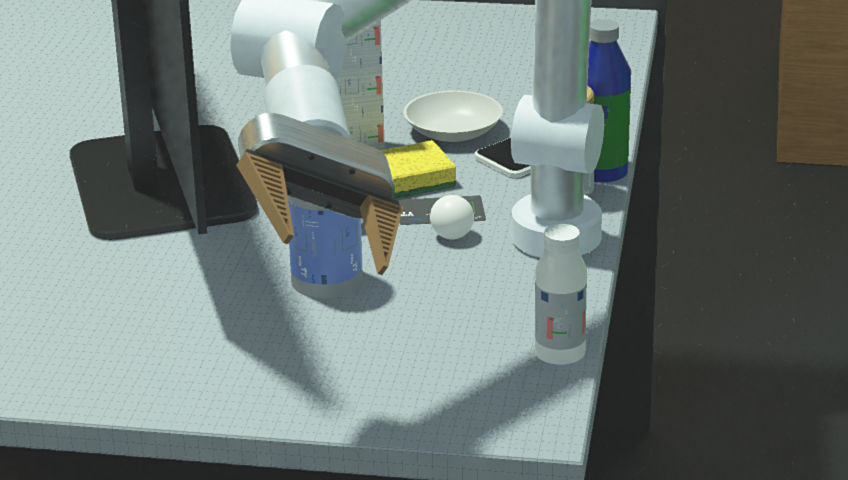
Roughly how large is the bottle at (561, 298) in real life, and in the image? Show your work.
True size ≈ 12.5 cm
Opposite edges: (561, 224), (561, 363)
Size in the image = 363 - 224 = 139 px
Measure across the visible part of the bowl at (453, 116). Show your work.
True size ≈ 10.2 cm
Opposite edges: (405, 116), (500, 116)
Size in the image = 500 - 405 = 95 px
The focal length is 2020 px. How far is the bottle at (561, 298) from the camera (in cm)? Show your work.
Depth = focal length × true size / size in the image = 2020 × 12.5 / 139 = 181.7 cm
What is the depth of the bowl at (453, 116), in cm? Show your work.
Depth = focal length × true size / size in the image = 2020 × 10.2 / 95 = 216.9 cm
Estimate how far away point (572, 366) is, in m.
1.765
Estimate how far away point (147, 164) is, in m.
2.048
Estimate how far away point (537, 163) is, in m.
1.907
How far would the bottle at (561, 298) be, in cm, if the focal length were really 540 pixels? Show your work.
Depth = focal length × true size / size in the image = 540 × 12.5 / 139 = 48.6 cm
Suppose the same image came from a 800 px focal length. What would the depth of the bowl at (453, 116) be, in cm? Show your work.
Depth = focal length × true size / size in the image = 800 × 10.2 / 95 = 85.9 cm
